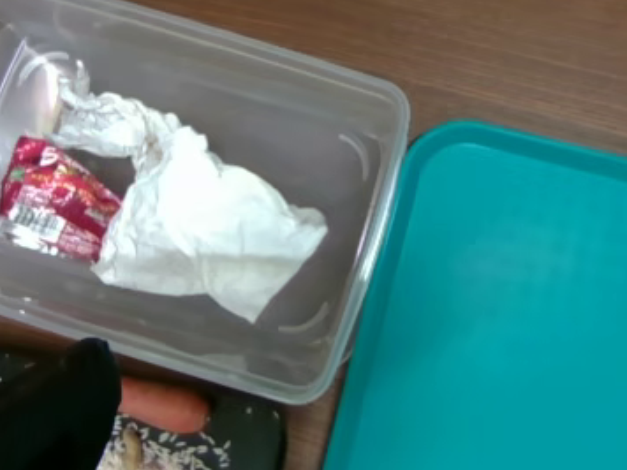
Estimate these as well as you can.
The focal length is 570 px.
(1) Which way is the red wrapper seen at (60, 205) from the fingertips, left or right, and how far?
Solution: Close to 224 mm to the left.
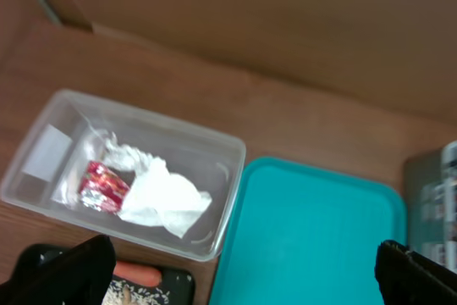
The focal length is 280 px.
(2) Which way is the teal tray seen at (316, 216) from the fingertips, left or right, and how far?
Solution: Close to 125 mm to the right.
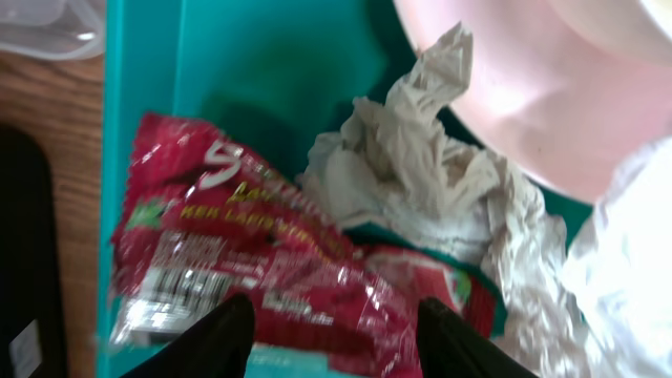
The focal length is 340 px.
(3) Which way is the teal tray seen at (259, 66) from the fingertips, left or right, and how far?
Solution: Close to 25 mm to the left.
